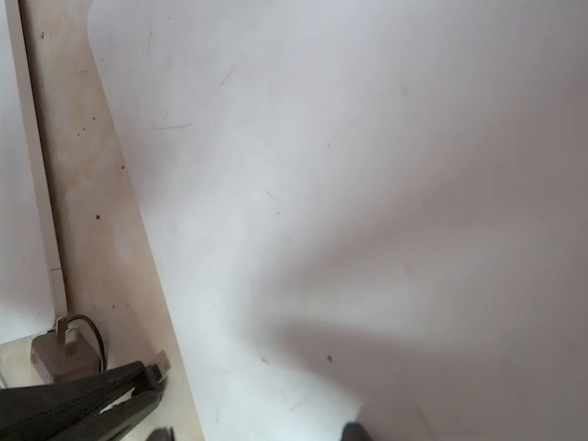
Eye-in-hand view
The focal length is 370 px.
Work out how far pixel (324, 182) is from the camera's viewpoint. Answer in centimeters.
10.3 centimeters.
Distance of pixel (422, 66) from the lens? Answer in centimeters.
About 8.9 centimeters.
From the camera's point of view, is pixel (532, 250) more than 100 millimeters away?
No.
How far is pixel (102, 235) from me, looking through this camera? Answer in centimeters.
About 20.0 centimeters from the camera.
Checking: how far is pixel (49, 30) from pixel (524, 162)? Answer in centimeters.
I get 27.8 centimeters.
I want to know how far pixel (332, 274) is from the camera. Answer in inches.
Around 4.0 inches.
